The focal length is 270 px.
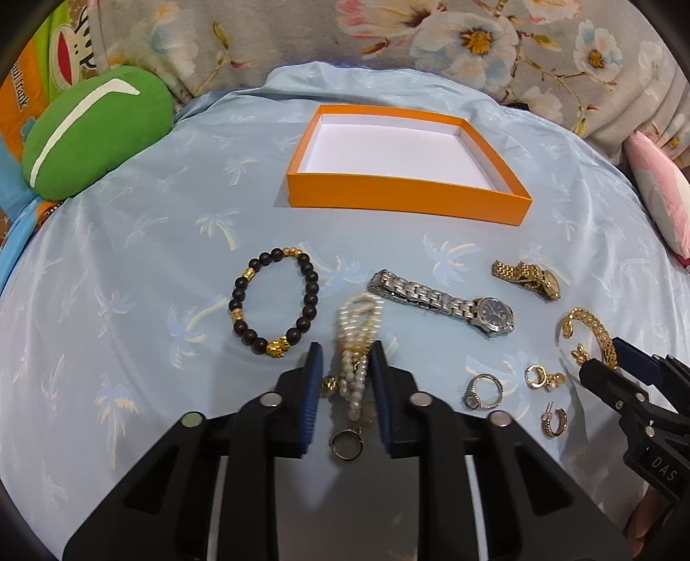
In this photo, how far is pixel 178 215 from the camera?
0.200 m

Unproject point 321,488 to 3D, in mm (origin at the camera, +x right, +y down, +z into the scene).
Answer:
(-10, 90, 89)

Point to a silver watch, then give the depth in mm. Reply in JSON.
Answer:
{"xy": [448, 302], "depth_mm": 145}

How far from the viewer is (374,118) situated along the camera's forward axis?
0.315 metres

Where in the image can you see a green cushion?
(95,133)

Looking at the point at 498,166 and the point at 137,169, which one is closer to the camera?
the point at 498,166

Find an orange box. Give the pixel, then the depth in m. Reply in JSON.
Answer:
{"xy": [405, 199], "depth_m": 0.194}

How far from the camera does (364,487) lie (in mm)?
89

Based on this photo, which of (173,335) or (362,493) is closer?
(362,493)

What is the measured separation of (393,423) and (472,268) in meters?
0.134

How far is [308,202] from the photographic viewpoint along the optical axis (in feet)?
0.660

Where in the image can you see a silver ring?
[484,390]

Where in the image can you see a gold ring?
(345,444)

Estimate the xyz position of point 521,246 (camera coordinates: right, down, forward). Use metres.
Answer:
(0.149, -0.029, 0.187)

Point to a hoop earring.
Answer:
[553, 423]

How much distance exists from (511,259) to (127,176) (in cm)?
46.5

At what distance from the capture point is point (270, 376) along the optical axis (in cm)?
12.1

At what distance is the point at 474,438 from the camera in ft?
0.202

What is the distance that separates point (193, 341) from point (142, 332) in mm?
43

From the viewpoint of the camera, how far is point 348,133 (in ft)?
0.995

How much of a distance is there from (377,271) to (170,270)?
5.73 inches

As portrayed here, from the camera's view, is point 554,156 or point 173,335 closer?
point 173,335

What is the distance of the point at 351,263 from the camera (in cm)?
16.8
